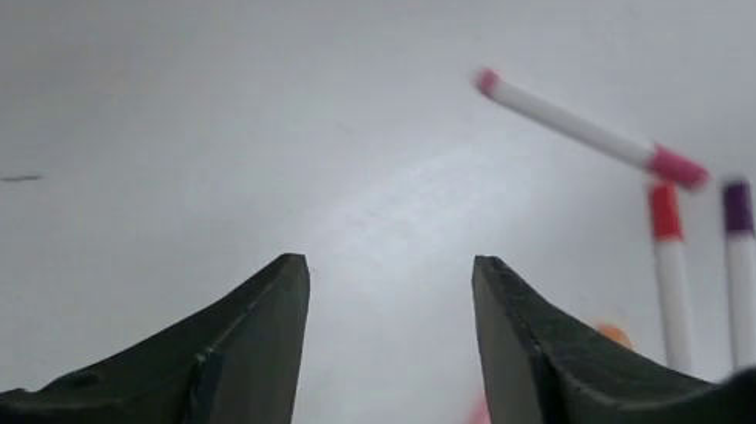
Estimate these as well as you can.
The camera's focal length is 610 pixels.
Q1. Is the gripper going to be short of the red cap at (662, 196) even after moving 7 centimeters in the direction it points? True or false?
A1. True.

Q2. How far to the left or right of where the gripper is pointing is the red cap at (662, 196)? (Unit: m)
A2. I need to move sideways to line up with the red cap at (662, 196), and the move is 0.128 meters right.

